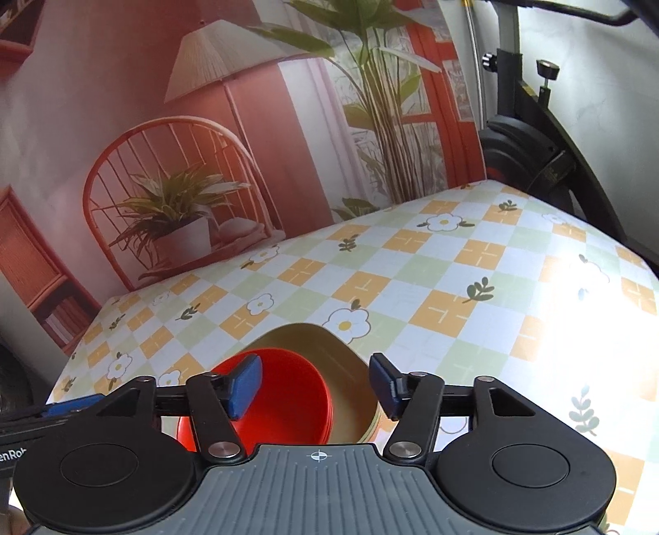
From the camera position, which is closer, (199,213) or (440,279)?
(440,279)

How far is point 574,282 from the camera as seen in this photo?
0.255 metres

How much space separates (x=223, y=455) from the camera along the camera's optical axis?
5.4 cm

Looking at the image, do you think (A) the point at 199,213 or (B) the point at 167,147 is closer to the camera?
(B) the point at 167,147

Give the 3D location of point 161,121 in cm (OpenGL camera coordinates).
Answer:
(-29.7, 32.1, -48.0)

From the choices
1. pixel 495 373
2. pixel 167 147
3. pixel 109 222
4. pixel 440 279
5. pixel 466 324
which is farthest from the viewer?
pixel 109 222

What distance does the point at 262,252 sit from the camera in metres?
0.554

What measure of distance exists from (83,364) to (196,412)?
571mm

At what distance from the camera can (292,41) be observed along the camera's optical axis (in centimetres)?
44.7

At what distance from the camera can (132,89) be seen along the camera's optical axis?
423 millimetres

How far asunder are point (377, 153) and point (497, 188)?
26.4 cm

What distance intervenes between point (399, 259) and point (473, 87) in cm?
78.0

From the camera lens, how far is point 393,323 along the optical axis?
31.6 cm

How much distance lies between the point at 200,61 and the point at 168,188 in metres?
0.274

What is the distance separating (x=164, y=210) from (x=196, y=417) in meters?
0.644

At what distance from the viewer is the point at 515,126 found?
0.539 metres

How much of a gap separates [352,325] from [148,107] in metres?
0.545

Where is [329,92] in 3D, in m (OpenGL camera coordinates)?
(0.030, 0.387, -0.524)

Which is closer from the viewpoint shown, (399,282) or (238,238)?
(399,282)

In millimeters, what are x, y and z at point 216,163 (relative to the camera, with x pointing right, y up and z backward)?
(-201, 251, -568)

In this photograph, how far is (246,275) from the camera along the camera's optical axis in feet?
1.644

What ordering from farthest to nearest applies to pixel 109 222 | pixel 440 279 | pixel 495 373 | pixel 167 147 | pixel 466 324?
pixel 109 222, pixel 167 147, pixel 440 279, pixel 466 324, pixel 495 373

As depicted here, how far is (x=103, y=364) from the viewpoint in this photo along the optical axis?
0.431m
